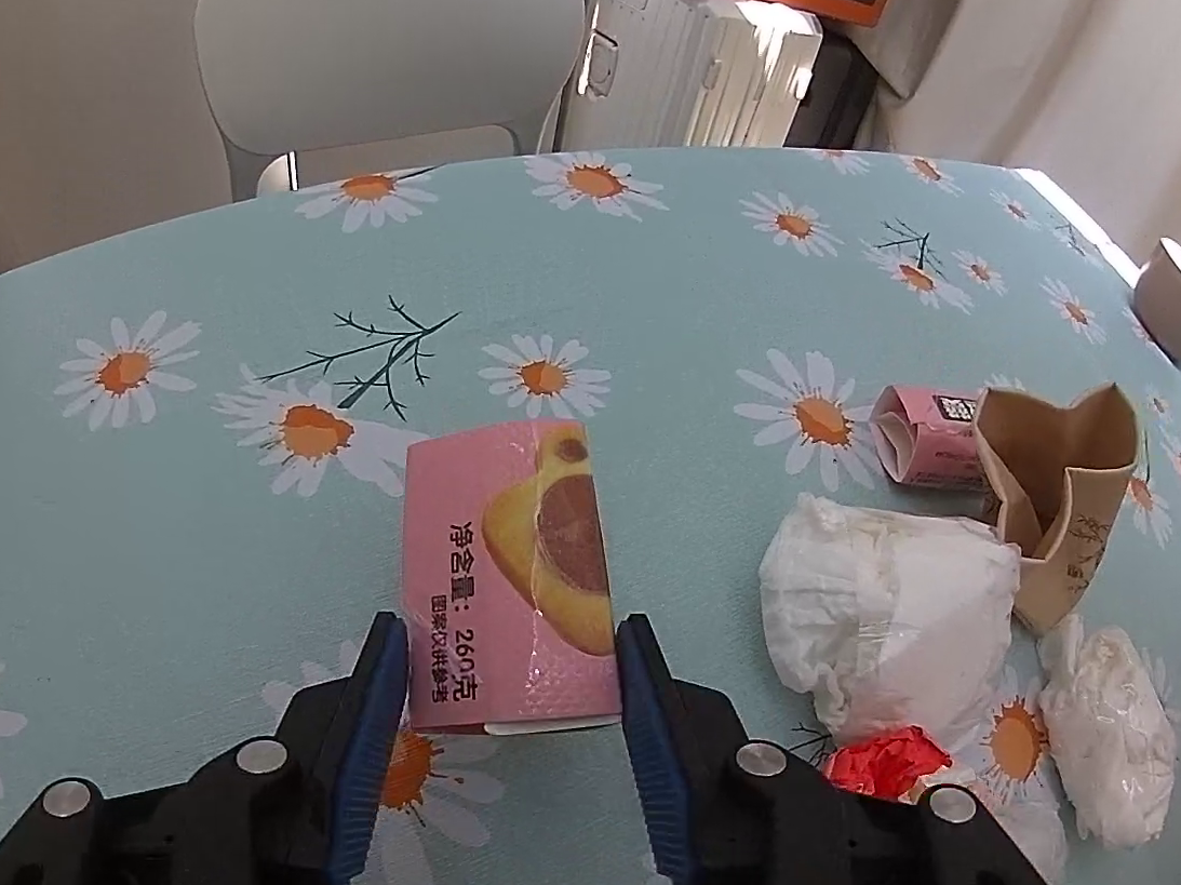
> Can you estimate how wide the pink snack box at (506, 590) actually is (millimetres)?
approx. 41 mm
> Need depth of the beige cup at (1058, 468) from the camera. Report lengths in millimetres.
approx. 149 mm
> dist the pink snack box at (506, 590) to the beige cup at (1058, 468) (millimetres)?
approx. 169 mm
